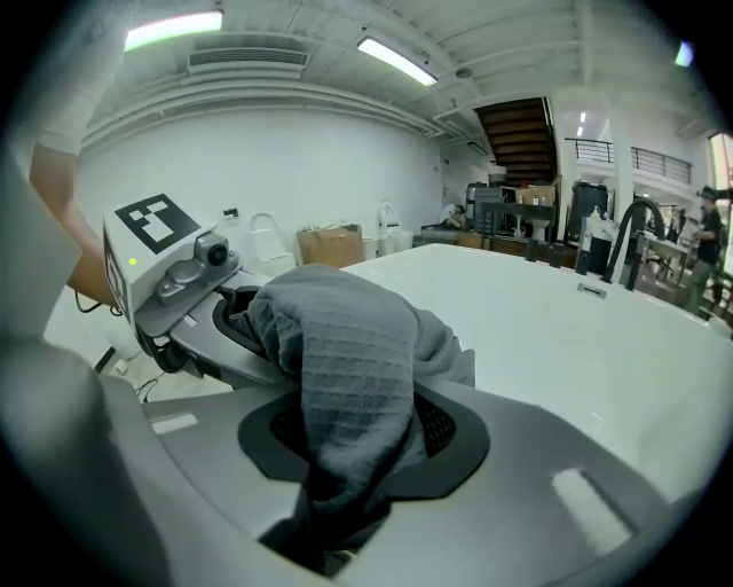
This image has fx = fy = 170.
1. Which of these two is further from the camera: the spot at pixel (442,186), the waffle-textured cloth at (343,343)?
The spot at pixel (442,186).
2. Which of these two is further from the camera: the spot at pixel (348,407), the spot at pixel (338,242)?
The spot at pixel (338,242).
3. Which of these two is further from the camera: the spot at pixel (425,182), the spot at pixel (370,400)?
The spot at pixel (425,182).
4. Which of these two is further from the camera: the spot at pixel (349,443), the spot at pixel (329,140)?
The spot at pixel (329,140).
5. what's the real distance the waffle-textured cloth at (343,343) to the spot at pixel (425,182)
Approximately 421.1cm.
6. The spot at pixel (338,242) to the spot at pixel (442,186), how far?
Approximately 355.4cm.
